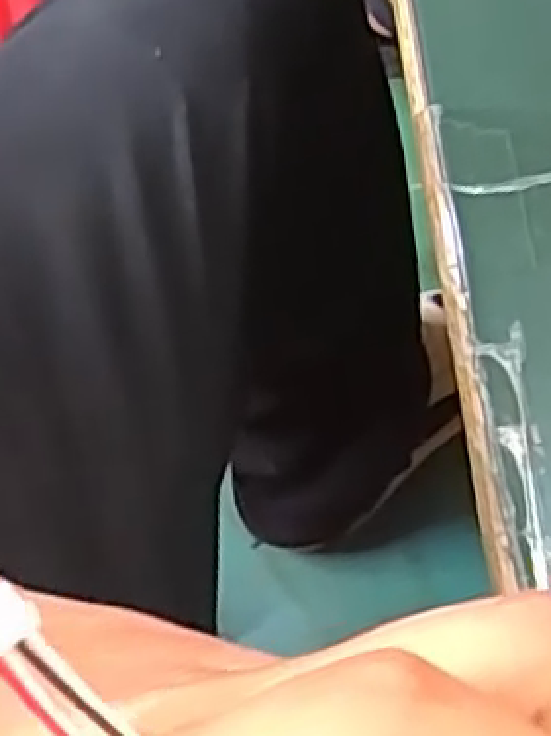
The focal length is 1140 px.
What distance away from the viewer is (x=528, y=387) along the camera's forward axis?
26.7 cm

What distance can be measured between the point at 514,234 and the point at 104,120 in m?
0.239

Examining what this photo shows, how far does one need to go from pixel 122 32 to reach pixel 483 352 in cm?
28.1

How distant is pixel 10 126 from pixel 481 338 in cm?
27.0

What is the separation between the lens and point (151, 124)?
1.532 feet

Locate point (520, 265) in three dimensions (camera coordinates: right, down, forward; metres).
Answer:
(0.060, -0.025, 0.276)

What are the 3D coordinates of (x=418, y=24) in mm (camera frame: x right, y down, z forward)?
(39, -94, 303)

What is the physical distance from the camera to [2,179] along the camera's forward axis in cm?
45.4

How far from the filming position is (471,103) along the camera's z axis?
29.2 centimetres

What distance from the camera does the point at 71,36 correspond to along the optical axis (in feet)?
1.619

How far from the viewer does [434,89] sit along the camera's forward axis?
0.293m

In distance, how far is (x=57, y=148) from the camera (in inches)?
18.19

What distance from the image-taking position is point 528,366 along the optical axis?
0.880 feet

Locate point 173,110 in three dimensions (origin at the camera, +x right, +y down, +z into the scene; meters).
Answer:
(-0.043, -0.108, 0.470)

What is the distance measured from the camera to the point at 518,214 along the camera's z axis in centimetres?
28.2
